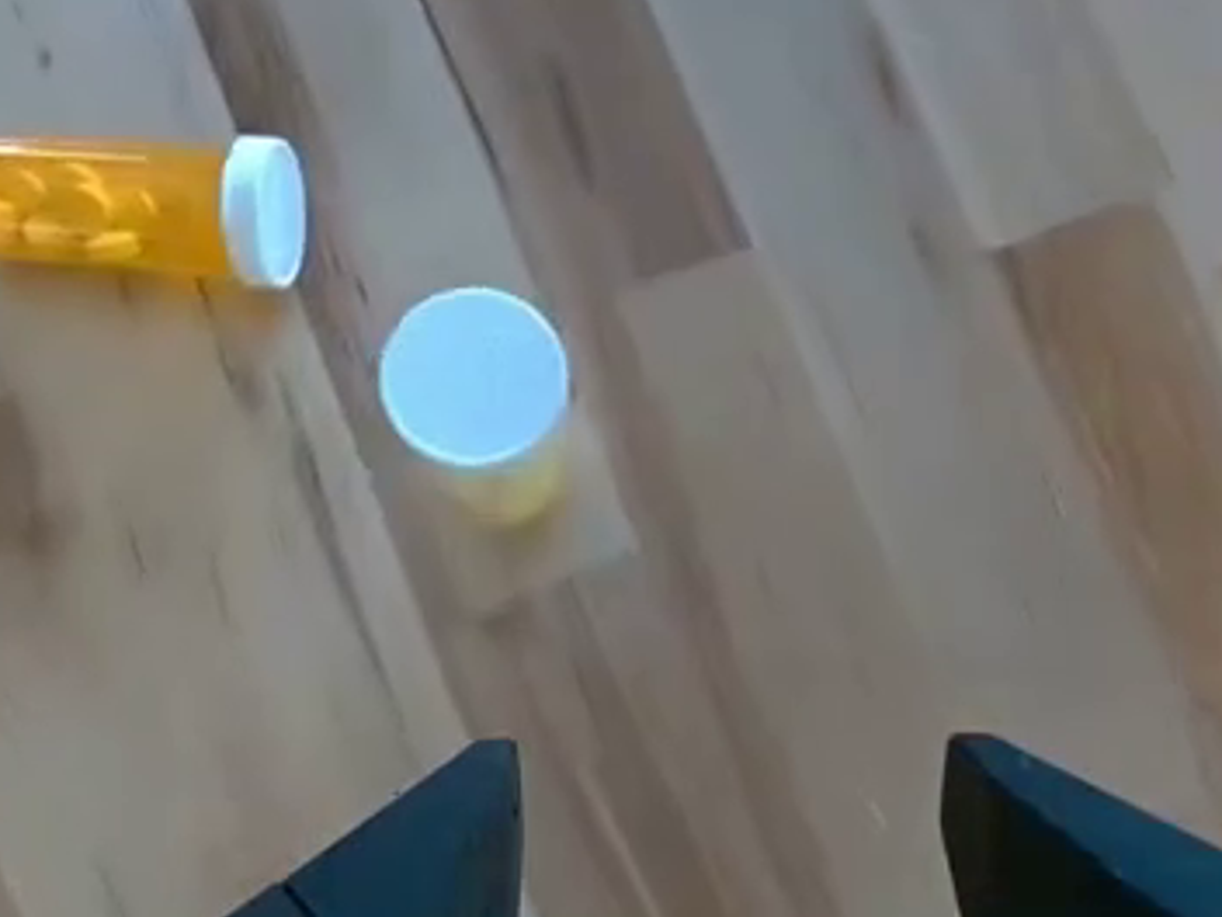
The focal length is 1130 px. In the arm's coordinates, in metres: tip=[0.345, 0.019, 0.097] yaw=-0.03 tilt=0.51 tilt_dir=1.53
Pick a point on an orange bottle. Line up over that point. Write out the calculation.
Orange bottle: at (81, 203)
Spot straight below the gripper: (695, 765)
Offset right in the image ≈ -0.113 m
Offset up in the image ≈ 0.101 m
Image right, in the arm's axes = (cos(yaw), sin(yaw)) = (cos(-0.03), sin(-0.03)) = (1.000, -0.030)
Image up, in the arm's axes = (-sin(yaw), cos(yaw)) = (0.030, 1.000)
Move = offset right × image right + offset up × image up = -0.113 × (1.000, -0.030) + 0.101 × (0.030, 1.000) = (-0.110, 0.104) m
New position = tip + move = (0.345, 0.019) + (-0.110, 0.104) = (0.235, 0.123) m
Distance to move = √((-0.110)² + 0.104²) = 0.151 m
Lined up to begin with (within 0.02 m)? 0.151 ≥ 0.02, so no
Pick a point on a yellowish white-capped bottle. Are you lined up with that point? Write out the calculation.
Yellowish white-capped bottle: at (473, 387)
Spot straight below the gripper: (695, 765)
Offset right in the image ≈ -0.034 m
Offset up in the image ≈ 0.053 m
Image right, in the arm's axes = (cos(yaw), sin(yaw)) = (cos(-0.03), sin(-0.03)) = (1.000, -0.030)
Image up, in the arm's axes = (-sin(yaw), cos(yaw)) = (0.030, 1.000)
Move = offset right × image right + offset up × image up = -0.034 × (1.000, -0.030) + 0.053 × (0.030, 1.000) = (-0.032, 0.054) m
New position = tip + move = (0.345, 0.019) + (-0.032, 0.054) = (0.313, 0.073) m
Distance to move = √((-0.032)² + 0.054²) = 0.063 m
Lined up (within 0.02 m)? 0.063 ≥ 0.02, so no
